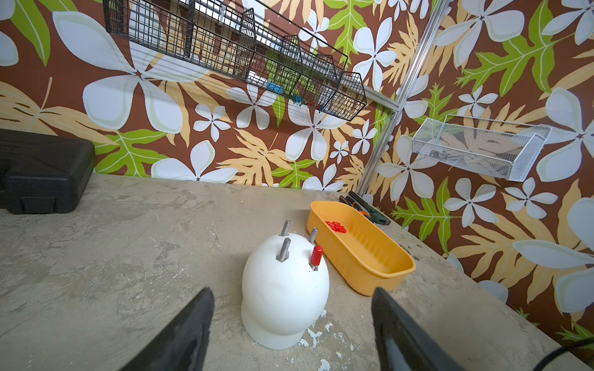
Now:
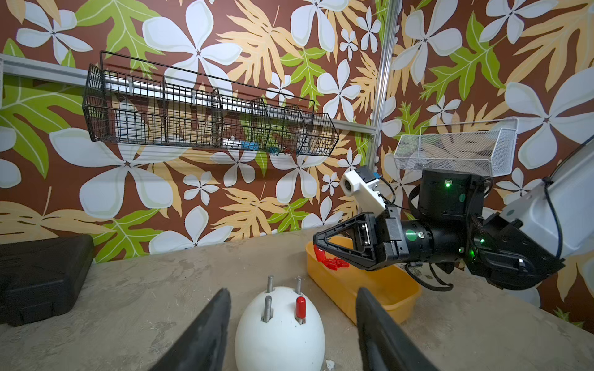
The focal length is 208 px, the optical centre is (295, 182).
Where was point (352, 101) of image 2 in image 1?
[384, 69]
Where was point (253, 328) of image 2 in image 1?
[266, 264]
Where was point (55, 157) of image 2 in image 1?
[58, 43]
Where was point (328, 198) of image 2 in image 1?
[333, 166]
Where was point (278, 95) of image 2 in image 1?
[312, 38]
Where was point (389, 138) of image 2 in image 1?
[409, 119]
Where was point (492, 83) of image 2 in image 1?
[538, 85]
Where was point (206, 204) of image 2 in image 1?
[215, 140]
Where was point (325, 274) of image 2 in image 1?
[327, 234]
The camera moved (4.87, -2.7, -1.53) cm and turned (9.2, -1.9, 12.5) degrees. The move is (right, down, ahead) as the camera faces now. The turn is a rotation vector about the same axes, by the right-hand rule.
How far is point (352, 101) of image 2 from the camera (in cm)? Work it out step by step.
Same point in image 1: (384, 69)
Lens distortion: small, but non-square pixels can throw off triangulation
Depth by eye ≈ 85.3 cm
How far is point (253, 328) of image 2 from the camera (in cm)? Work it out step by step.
Same point in image 1: (266, 264)
Lens distortion: small, but non-square pixels can throw off triangulation
Depth by eye ≈ 24.5 cm
